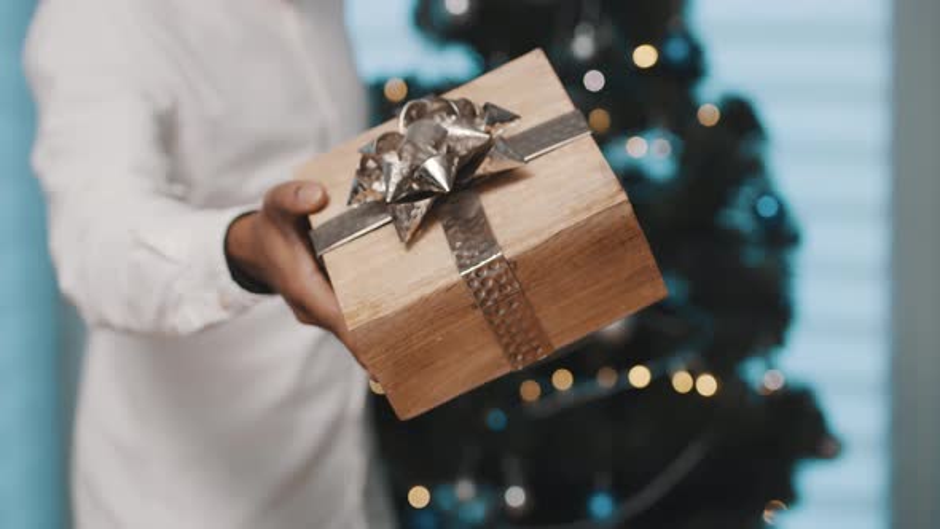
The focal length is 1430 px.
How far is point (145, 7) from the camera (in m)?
1.13
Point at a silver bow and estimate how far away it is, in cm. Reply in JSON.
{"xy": [432, 156], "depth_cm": 96.1}
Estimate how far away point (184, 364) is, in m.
1.22
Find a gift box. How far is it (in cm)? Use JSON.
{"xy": [478, 236], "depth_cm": 96.2}
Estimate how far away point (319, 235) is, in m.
1.00
